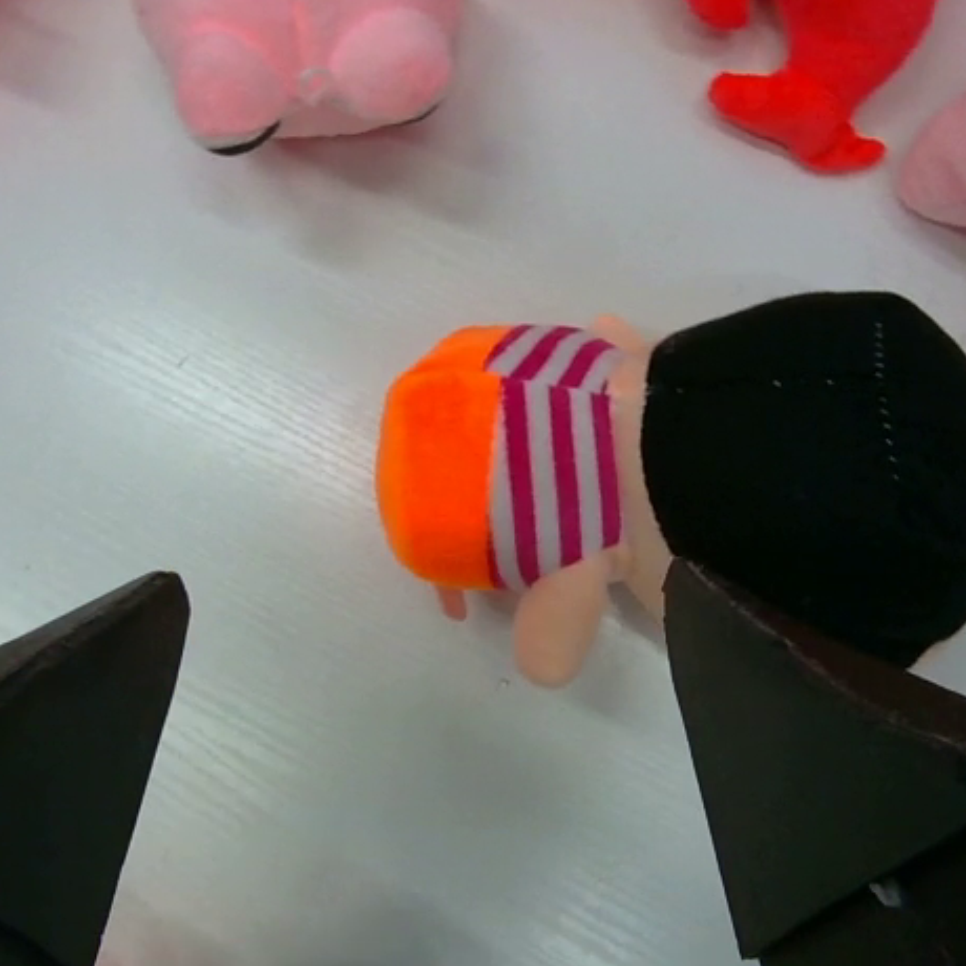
- the pink pig at 267,51 distance along gripper axis: 0.182 m.
- the red monster at 855,22 lateral offset from jaws: Right 0.138 m.
- the pink pig at 267,51 left-right relation to gripper: Left.
